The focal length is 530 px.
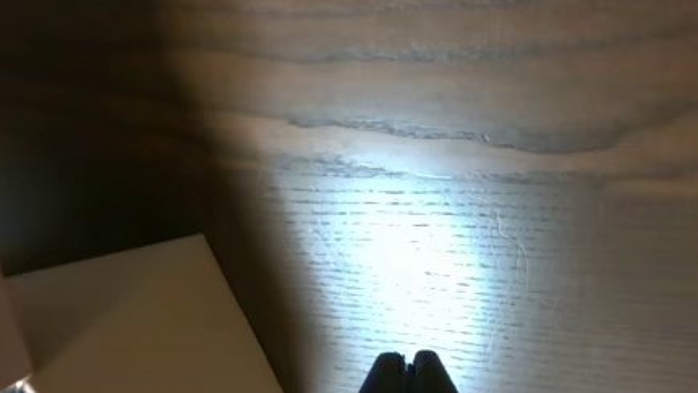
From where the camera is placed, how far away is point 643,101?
0.564 feet

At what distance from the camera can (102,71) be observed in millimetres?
238

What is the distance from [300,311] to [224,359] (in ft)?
0.13

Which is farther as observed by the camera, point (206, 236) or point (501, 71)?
point (206, 236)

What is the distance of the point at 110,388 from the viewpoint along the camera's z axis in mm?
197

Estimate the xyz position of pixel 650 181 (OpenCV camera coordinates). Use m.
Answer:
(0.111, -0.005, 0.182)

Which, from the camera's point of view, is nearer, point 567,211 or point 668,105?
point 668,105

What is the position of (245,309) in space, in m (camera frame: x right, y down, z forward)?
(-0.051, 0.057, 0.272)

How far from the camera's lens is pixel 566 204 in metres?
0.20

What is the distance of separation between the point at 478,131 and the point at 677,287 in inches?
4.00

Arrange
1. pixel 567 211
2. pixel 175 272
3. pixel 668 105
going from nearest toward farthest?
pixel 668 105 → pixel 567 211 → pixel 175 272

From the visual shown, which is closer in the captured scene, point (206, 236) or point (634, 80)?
point (634, 80)

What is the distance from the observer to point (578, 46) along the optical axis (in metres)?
0.17

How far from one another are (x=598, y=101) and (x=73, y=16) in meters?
0.21

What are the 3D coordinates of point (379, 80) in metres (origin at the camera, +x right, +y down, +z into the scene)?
(0.012, -0.044, 0.200)

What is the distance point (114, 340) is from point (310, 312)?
8.8 centimetres

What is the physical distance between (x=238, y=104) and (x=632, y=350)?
0.646ft

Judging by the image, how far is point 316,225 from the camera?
237 millimetres

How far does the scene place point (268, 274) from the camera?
257mm

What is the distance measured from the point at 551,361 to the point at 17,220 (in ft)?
0.92

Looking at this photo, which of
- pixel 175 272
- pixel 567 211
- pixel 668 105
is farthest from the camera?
pixel 175 272

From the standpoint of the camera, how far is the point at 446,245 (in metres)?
0.22

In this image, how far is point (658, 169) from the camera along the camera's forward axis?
0.18 m
